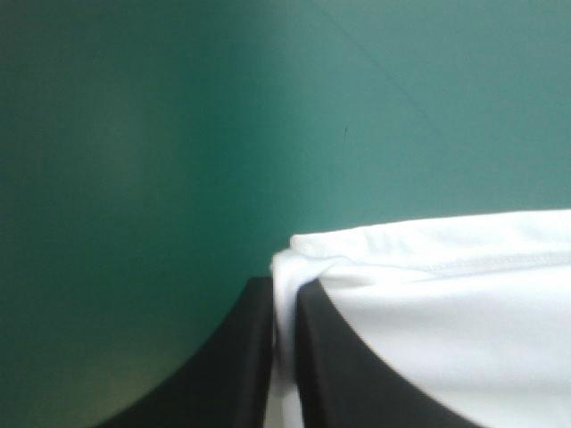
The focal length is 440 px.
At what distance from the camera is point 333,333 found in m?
0.09

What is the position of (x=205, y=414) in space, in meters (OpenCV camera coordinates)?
(-0.010, 0.030, 0.061)

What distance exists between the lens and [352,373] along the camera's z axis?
73mm

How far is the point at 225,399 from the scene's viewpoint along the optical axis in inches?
2.55

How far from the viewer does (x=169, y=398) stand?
0.07 m

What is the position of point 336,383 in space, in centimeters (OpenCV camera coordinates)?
(0.9, 3.0, 7.0)

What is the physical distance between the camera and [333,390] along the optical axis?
0.222 feet

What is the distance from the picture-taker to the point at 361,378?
0.07 m

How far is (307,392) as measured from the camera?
0.288ft

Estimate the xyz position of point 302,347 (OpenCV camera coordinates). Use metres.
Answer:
(0.004, 0.033, 0.095)

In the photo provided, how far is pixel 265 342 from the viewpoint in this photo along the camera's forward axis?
9.3 centimetres

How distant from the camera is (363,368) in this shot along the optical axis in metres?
0.07
